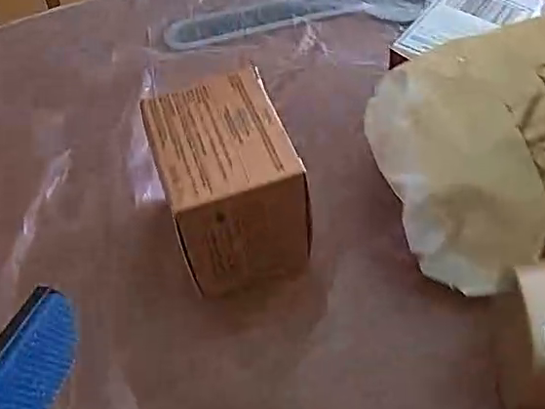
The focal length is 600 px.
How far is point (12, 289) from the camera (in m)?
0.22
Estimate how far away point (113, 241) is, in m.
0.23
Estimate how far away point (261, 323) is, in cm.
20.9
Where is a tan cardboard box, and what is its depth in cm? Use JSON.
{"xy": [235, 181], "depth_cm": 18.5}
